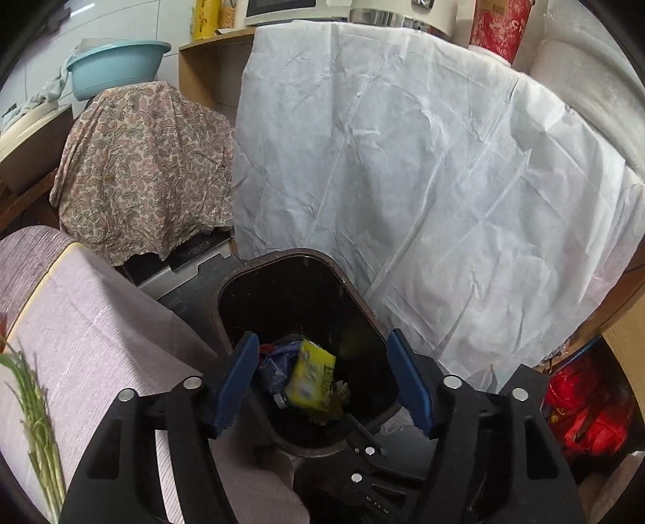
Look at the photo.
For this image, determine the depth of pixel (431, 355). (in m) Format: JSON
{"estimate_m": 0.334}
For this image, determine the depth of pixel (397, 326). (in m) Format: JSON
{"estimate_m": 0.373}
For this image, determine the depth of pixel (176, 368). (in m) Format: JSON
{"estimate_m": 0.198}
